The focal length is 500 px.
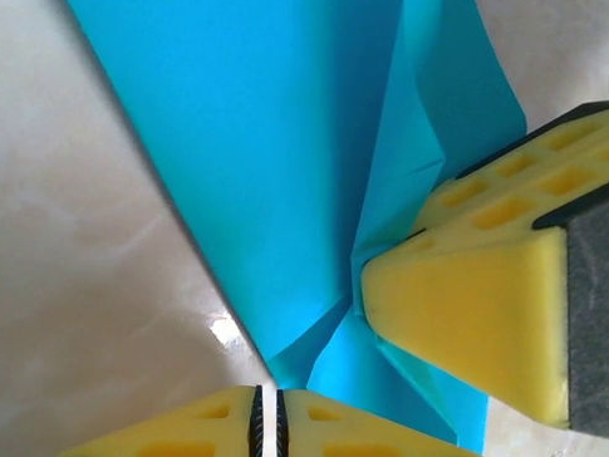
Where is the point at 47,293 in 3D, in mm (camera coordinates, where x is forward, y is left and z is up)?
(73, 40, -10)

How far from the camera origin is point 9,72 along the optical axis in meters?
0.066

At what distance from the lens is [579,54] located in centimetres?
17.2

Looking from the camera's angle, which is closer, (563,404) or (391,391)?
(563,404)

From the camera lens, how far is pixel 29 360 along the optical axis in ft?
0.238

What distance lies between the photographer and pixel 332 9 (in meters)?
0.100

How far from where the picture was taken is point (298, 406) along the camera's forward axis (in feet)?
0.264

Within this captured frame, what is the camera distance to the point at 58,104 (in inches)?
2.80

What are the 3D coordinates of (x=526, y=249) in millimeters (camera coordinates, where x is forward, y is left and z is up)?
(77, -33, -3)

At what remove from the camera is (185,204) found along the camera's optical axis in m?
0.086

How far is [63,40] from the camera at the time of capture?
0.231 ft

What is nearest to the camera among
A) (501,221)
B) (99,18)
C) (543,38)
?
(99,18)

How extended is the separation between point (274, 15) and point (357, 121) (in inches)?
1.12

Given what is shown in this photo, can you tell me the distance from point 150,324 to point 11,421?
0.084 feet

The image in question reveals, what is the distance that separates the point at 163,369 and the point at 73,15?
0.198 feet

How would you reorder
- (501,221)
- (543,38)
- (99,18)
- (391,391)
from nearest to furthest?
(99,18) → (501,221) → (391,391) → (543,38)

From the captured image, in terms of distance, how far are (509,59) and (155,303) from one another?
12.1 centimetres

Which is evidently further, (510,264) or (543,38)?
(543,38)

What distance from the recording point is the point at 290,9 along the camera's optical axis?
9.5cm

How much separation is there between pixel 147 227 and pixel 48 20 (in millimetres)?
35

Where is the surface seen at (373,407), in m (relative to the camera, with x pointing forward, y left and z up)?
(0.116, -0.016, -0.042)

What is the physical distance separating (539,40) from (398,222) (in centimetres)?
9.0

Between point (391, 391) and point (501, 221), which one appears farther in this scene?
point (391, 391)
